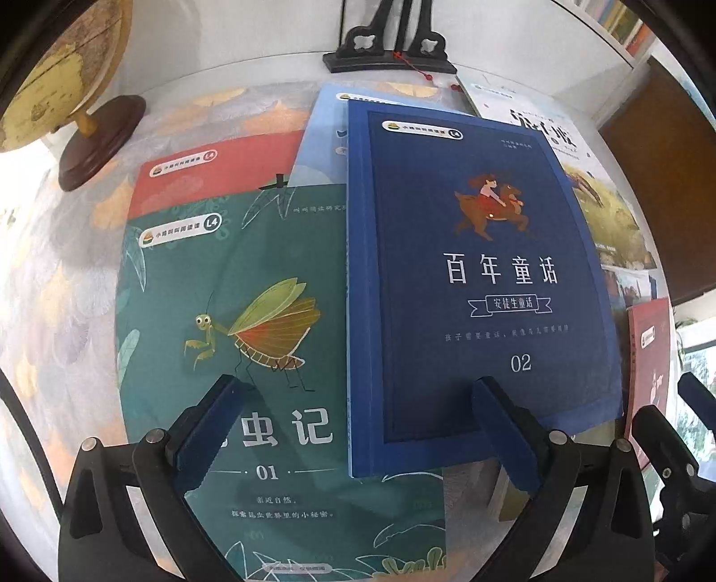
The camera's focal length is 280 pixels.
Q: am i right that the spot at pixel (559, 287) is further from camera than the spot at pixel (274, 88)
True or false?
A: false
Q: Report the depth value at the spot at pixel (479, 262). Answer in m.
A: 0.124 m
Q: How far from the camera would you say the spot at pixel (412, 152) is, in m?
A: 0.144 m
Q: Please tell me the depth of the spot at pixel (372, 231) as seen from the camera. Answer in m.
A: 0.126 m
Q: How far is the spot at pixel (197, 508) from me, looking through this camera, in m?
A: 0.093 m
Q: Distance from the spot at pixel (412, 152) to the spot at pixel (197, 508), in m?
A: 0.232 m
